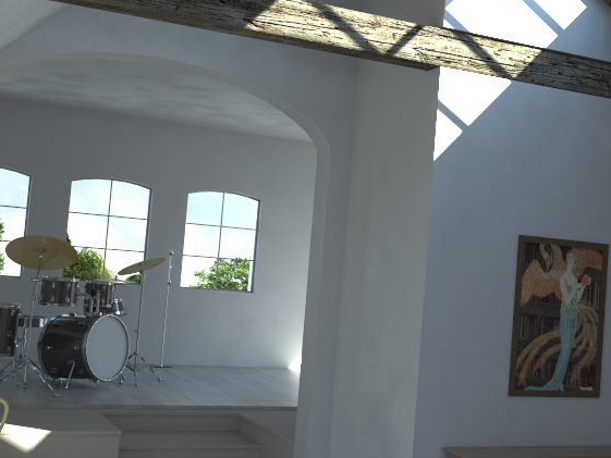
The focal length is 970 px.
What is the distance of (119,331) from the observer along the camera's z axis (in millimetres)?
9525

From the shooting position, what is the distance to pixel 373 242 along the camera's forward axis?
6690 millimetres

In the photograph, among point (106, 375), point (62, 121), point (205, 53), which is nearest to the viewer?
point (205, 53)

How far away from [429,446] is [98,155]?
6894 millimetres

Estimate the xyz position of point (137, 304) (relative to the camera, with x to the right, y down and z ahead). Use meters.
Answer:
(-2.00, 0.90, 11.78)

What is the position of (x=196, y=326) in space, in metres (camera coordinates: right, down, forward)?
(-1.33, 1.20, 12.03)

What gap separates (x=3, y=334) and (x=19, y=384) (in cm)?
49

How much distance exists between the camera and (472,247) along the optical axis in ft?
19.9

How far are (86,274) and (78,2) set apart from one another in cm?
669

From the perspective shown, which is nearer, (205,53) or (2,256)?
(205,53)

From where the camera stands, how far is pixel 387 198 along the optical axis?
6.55 metres

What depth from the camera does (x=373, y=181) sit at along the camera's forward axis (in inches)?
267

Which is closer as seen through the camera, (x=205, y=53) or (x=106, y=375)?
(x=205, y=53)

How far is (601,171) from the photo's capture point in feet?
21.2

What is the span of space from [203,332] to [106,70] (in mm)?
4134

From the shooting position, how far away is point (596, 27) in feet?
21.2

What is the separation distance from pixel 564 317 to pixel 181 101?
5413 millimetres

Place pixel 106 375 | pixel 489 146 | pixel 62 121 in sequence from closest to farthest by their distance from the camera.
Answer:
1. pixel 489 146
2. pixel 106 375
3. pixel 62 121

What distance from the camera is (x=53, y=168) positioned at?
11.4 m

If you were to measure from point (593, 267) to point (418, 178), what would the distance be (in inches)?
54.4

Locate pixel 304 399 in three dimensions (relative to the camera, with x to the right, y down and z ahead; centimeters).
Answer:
(-1, 126, 715)

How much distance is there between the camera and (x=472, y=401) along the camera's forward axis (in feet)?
19.9
